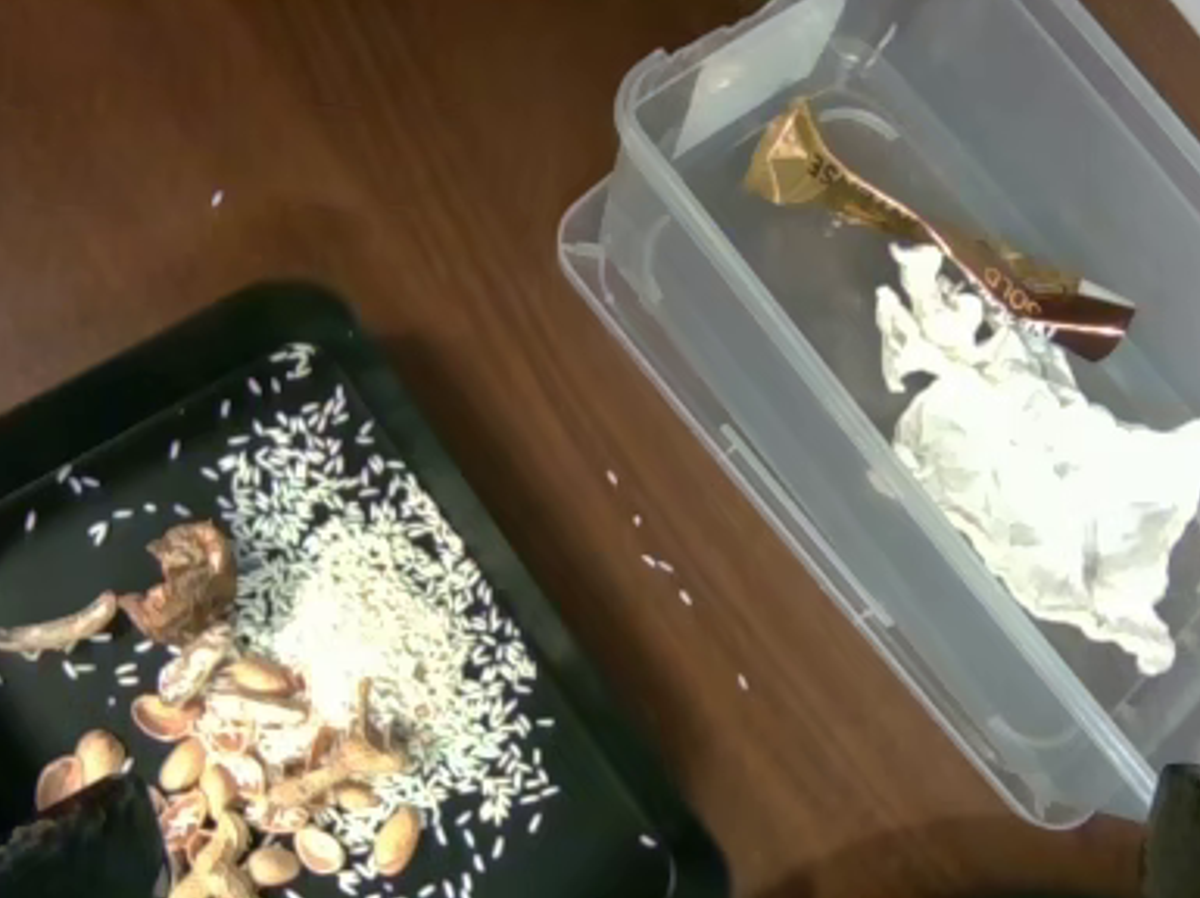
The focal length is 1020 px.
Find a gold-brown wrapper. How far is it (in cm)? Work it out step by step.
Position in the image: (796, 173)
Endpoints: (762, 138), (1127, 320)
Apparent size = sqrt((1127 - 762)^2 + (320 - 138)^2) = 408 px
Real size ≈ 16.9 cm
Distance = focal length * real size / apparent size = 1020 * 16.9 / 408 = 42.2 cm
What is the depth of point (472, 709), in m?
0.362
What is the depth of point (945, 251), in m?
0.405
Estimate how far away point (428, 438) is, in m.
0.367
